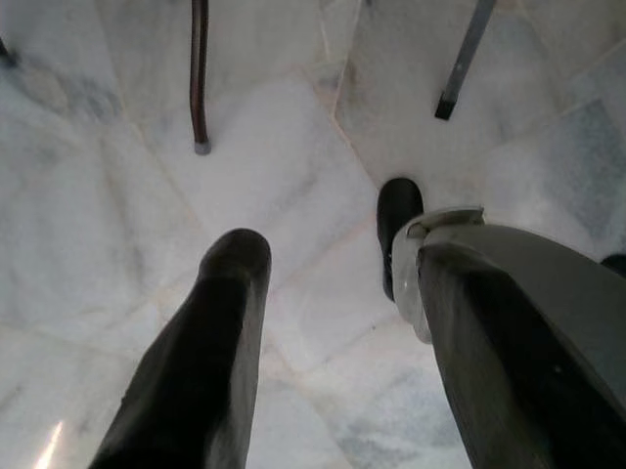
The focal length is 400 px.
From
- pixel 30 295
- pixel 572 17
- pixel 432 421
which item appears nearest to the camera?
pixel 572 17

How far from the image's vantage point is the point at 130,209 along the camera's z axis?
2.292 ft

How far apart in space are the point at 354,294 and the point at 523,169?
1.058 ft

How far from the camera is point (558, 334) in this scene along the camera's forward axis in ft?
0.21

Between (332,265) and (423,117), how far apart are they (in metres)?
0.27

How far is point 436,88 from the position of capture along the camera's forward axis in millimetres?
597

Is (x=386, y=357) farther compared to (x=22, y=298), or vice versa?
(x=22, y=298)

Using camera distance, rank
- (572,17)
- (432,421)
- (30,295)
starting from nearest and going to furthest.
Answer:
(572,17) → (432,421) → (30,295)

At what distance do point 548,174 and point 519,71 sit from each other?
0.16 meters

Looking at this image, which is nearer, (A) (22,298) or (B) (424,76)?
(B) (424,76)

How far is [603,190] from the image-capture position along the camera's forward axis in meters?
0.58

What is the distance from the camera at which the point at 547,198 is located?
59.5 centimetres

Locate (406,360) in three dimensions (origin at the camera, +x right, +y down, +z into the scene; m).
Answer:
(0.148, 0.208, 0.655)

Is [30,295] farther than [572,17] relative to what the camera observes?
Yes

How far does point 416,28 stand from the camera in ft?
1.94

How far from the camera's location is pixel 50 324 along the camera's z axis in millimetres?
757

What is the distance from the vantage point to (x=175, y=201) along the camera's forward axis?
0.68 meters

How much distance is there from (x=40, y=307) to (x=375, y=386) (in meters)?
0.64

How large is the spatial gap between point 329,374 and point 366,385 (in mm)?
65

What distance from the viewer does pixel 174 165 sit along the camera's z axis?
67.4 centimetres

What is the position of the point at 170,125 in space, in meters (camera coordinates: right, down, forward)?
(-0.245, -0.183, 0.666)

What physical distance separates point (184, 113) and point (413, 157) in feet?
1.25

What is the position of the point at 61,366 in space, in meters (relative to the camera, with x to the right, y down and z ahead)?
(-0.493, 0.256, 0.764)
